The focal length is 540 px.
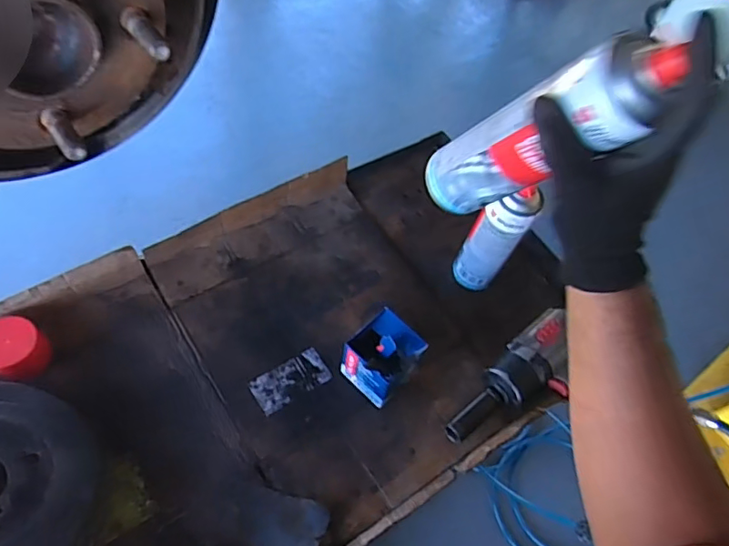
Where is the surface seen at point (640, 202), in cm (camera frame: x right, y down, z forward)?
(18.4, -4.7, 36.4)

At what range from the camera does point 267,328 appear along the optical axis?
2.429ft

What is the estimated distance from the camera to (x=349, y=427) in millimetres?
687

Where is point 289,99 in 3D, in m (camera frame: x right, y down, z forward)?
(-0.319, -0.738, 2.317)

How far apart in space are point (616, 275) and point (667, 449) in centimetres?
12.4

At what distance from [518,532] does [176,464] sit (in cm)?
110.6

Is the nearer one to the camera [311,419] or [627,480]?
[627,480]

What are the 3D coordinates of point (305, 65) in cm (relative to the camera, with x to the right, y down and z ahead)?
(-25.5, -89.1, 234.4)

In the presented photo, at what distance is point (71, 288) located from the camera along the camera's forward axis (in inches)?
27.18

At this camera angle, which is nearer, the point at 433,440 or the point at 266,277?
the point at 433,440

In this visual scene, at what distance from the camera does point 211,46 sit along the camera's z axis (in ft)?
6.85

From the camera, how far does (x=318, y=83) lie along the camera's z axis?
2.38 meters

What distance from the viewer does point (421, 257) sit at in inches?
33.40

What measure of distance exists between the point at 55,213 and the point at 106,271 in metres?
1.23

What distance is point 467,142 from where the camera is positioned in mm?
444

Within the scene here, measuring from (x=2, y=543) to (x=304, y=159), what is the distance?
1984mm

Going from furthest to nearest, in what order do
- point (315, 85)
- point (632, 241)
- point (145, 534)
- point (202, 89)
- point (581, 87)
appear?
point (315, 85), point (202, 89), point (145, 534), point (632, 241), point (581, 87)

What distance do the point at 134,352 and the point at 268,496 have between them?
25.0cm

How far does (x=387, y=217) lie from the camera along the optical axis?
85.8cm

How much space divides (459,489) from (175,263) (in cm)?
105.0

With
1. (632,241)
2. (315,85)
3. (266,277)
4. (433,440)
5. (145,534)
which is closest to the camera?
(632,241)

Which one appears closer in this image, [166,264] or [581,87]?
[581,87]

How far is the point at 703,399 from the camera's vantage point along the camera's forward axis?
1.82 m
